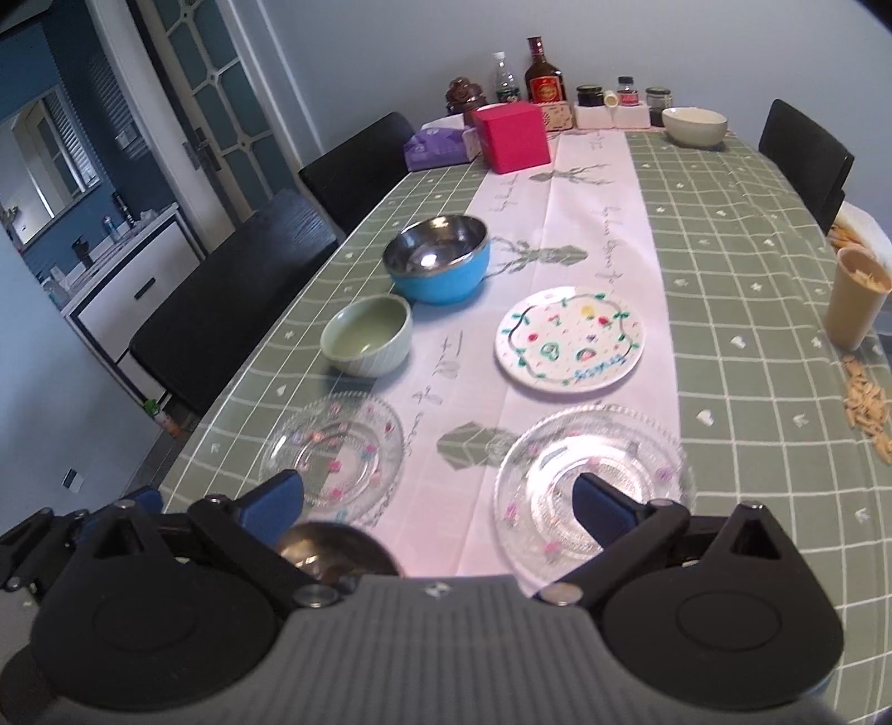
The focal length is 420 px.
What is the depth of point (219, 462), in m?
0.416
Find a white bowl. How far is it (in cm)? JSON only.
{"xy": [692, 126], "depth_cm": 60.5}
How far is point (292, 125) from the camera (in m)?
1.181
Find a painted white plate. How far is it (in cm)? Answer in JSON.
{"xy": [562, 338], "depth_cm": 39.5}
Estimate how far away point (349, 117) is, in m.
1.115
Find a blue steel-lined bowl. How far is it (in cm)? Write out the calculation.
Location: (428, 278)
Endpoints: (391, 276), (489, 246)
Apparent size = √((489 − 391)² + (276 − 246)²) = 102 px
Physical size ≈ 11.1 cm
Distance = focal length × physical size ÷ apparent size = 420 × 11.1 ÷ 102 = 45.7 cm
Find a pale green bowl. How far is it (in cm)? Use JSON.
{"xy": [354, 341], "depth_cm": 45.4}
